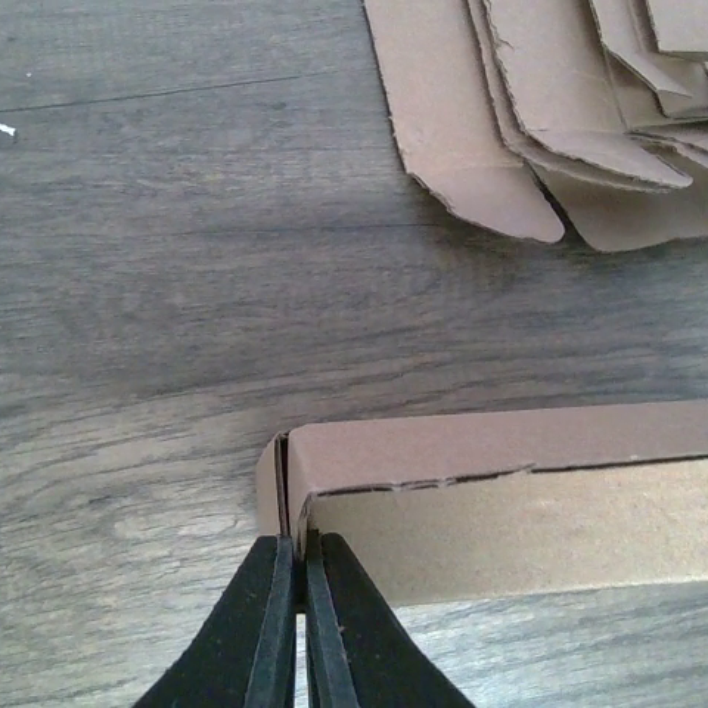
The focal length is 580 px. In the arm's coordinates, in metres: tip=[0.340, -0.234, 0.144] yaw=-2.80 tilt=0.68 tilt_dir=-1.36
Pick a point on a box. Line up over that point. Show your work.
Box: pixel (527, 494)
Spot straight below the gripper: (264, 529)
Error right in the picture ≈ 0.038 m
Error up in the picture ≈ 0.012 m
Picture right, in the arm's axes = (cos(yaw), sin(yaw)) = (cos(-2.80), sin(-2.80)) = (-0.942, -0.335)
Picture up, in the arm's axes = (-sin(yaw), cos(yaw)) = (0.335, -0.942)
Move = error right * picture right + error up * picture up = 0.038 * (-0.942, -0.335) + 0.012 * (0.335, -0.942) = (-0.032, -0.024) m
New position = tip + move = (0.340, -0.234) + (-0.032, -0.024) = (0.308, -0.258) m
Distance to move = sqrt((-0.032)^2 + (-0.024)^2) = 0.040 m
Already lined up (within 0.02 m)? 0.040 >= 0.02, so no
